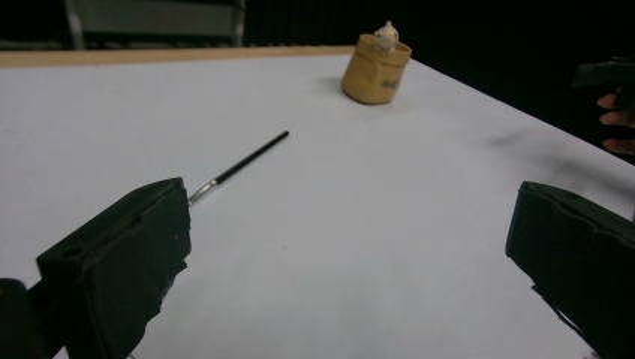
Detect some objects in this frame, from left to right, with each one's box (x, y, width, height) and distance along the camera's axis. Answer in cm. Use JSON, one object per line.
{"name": "brown pot", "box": [341, 34, 71, 71], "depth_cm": 43.2}
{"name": "small white figurine", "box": [374, 21, 24, 31], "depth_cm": 39.8}

